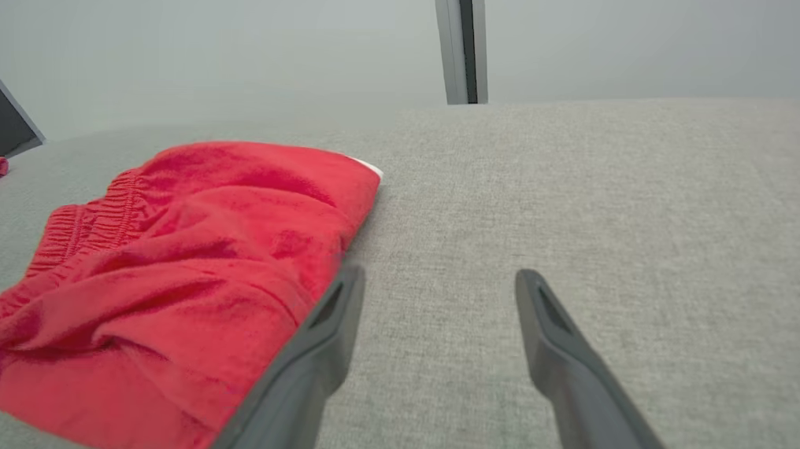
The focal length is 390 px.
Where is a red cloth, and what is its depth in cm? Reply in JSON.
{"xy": [150, 315], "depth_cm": 13.8}
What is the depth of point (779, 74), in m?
0.531
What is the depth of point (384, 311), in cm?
17.1
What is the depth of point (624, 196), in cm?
21.3
